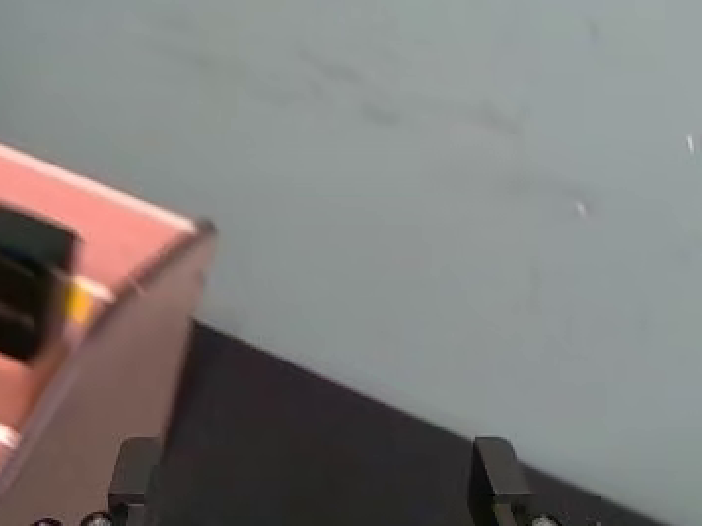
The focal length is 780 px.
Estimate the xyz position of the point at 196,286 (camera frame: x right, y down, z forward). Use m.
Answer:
(-0.064, 0.010, 0.317)

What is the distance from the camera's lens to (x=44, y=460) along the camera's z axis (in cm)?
22.9

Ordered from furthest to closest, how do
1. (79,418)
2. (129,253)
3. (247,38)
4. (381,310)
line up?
(381,310), (247,38), (129,253), (79,418)

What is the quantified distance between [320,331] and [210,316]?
0.08m

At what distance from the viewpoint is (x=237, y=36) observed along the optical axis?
1.457 feet

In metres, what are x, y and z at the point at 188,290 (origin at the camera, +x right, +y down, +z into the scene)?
(-0.065, 0.011, 0.307)

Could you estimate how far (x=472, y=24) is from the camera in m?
0.41

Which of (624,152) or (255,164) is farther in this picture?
(255,164)

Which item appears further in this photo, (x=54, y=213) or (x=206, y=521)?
(x=206, y=521)

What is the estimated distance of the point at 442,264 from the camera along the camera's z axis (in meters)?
0.46

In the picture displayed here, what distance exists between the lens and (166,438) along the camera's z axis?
15.59 inches

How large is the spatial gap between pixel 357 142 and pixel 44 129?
216 mm

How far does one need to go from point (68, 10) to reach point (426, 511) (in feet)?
1.19

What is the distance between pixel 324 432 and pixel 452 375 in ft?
0.30

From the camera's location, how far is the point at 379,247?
468 millimetres

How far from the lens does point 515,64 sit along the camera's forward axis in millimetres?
410

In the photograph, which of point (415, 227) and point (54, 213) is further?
point (415, 227)

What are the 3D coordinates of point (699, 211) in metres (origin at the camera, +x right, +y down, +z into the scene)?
(0.178, -0.027, 0.414)

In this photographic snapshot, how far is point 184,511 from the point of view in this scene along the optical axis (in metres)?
0.36

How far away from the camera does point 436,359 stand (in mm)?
483

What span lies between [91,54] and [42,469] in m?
0.32

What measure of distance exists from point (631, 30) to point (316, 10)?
0.16 meters

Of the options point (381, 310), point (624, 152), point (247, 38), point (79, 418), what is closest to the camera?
point (79, 418)
